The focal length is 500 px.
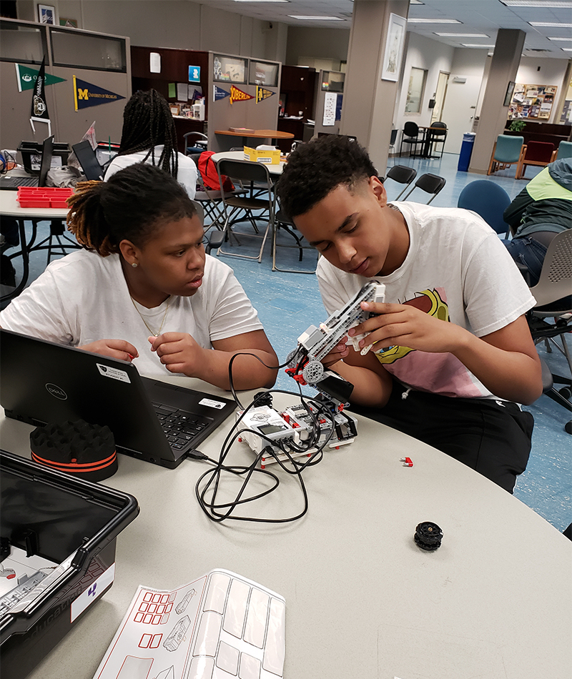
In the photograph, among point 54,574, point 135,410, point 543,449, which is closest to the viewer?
point 54,574

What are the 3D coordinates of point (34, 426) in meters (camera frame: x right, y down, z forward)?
(-0.50, 0.17, 1.00)

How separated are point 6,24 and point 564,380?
225 inches

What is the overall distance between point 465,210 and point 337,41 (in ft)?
44.6

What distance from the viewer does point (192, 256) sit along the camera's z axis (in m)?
1.20

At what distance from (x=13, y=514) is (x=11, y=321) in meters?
0.57

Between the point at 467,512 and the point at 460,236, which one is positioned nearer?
the point at 467,512

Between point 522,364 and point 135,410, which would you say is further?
point 522,364

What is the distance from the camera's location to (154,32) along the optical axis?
10039mm

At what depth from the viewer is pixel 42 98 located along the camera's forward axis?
4.62 meters

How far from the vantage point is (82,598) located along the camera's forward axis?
0.61 m

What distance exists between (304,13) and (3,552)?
40.1 feet

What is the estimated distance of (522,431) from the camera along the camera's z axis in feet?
4.32

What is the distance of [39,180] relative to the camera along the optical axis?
10.5 feet

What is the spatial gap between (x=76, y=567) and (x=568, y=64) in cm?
1790

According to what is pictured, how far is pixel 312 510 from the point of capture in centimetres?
83

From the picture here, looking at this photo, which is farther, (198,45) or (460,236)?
(198,45)

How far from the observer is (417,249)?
1278 millimetres

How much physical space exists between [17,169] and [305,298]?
240cm

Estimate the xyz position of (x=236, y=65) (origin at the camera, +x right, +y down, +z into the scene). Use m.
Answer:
(-0.70, -3.88, 7.11)

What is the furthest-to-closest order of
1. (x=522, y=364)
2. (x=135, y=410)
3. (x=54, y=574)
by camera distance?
(x=522, y=364)
(x=135, y=410)
(x=54, y=574)

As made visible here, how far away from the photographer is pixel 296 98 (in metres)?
9.38

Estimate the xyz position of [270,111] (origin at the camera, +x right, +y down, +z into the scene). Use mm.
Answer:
(-235, -3486, 7672)
